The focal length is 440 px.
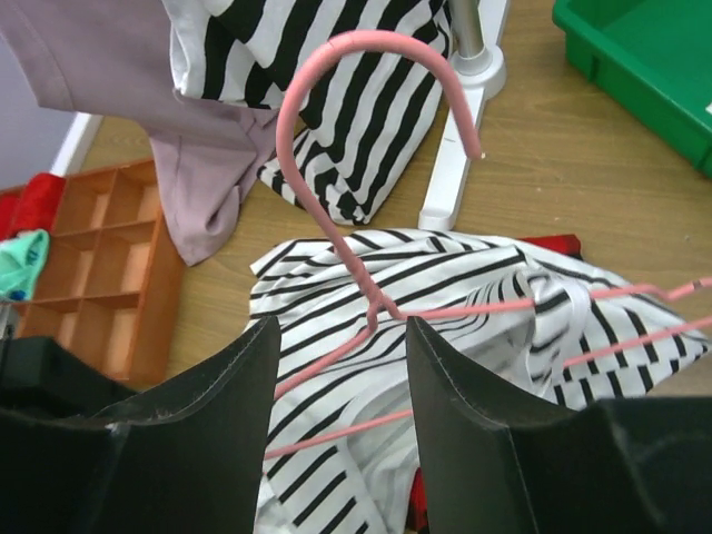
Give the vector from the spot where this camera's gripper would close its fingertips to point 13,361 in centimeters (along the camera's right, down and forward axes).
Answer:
(-11.4, 1.2, 0.1)

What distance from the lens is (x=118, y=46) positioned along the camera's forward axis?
37.7 centimetres

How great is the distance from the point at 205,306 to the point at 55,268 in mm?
214

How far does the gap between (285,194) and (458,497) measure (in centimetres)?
43.4

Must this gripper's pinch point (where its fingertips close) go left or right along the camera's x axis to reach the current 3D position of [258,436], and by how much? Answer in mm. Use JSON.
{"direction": "left", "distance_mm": 21}

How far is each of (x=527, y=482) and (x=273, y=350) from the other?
0.098 metres

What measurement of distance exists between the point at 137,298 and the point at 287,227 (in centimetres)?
17.9

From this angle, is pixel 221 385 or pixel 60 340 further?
pixel 60 340

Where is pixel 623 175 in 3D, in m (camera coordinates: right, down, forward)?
(0.229, -0.082, 0.375)

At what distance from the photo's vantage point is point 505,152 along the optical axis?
1.377ft

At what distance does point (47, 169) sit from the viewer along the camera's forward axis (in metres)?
0.684

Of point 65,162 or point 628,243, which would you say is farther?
point 65,162

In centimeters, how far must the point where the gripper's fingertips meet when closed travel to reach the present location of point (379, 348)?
18.9

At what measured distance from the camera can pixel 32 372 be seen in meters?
0.150

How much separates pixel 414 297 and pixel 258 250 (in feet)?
0.704

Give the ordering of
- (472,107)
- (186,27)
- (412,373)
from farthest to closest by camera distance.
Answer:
(472,107) > (186,27) > (412,373)

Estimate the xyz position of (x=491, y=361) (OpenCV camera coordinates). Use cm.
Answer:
(8.6, 5.9, 28.2)

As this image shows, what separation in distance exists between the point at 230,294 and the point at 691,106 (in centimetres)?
43.5

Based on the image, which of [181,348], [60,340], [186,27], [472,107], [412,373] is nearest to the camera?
[412,373]

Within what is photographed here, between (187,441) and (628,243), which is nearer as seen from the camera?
(187,441)

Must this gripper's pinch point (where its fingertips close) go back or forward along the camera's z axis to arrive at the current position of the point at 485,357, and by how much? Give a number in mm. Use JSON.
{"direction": "forward", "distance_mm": 134}

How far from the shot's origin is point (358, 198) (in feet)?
1.261

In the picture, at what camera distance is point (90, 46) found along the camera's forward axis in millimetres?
354

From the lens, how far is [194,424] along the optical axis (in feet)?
0.244

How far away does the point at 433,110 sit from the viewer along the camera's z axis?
17.11 inches

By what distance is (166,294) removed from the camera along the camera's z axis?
0.473 m

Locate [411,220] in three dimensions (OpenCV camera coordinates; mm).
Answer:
(51, -47, 427)
